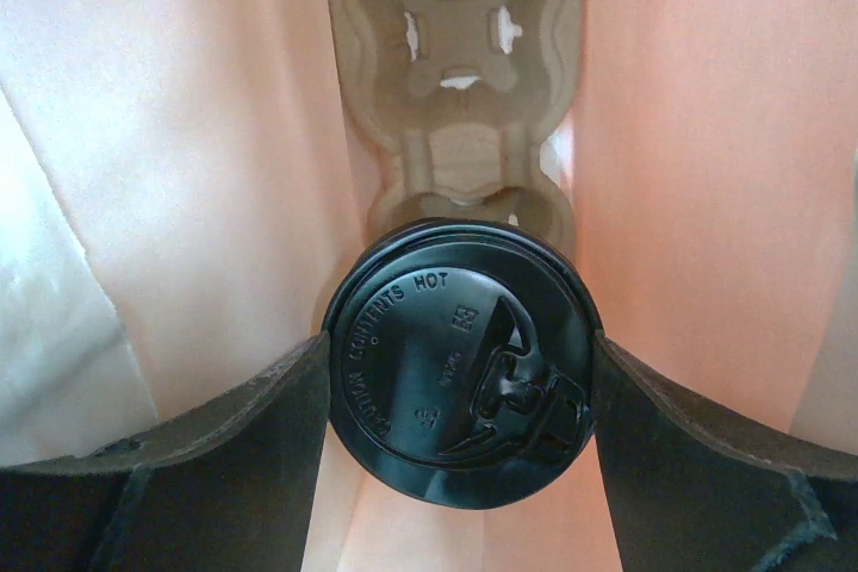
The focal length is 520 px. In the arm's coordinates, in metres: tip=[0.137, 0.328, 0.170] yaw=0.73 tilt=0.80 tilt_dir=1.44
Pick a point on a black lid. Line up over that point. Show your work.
Black lid: pixel (464, 316)
Spot straight below the gripper: (461, 344)
Gap right in the picture ≈ -0.006 m
Gap up in the picture ≈ 0.013 m
Picture right, in the arm's axes = (cos(yaw), sin(yaw)) = (cos(0.73), sin(0.73)) = (0.745, 0.667)
Picture up, in the arm's axes = (-sin(yaw), cos(yaw)) = (-0.667, 0.745)
Move = gap right × picture right + gap up × picture up = -0.006 × (0.745, 0.667) + 0.013 × (-0.667, 0.745) = (-0.013, 0.006) m
Goal = tip + move = (0.137, 0.328) + (-0.013, 0.006) = (0.124, 0.334) m
Length of the move = √((-0.013)² + 0.006²) = 0.014 m
Lined up to begin with (within 0.02 m)? 0.014 < 0.02, so yes
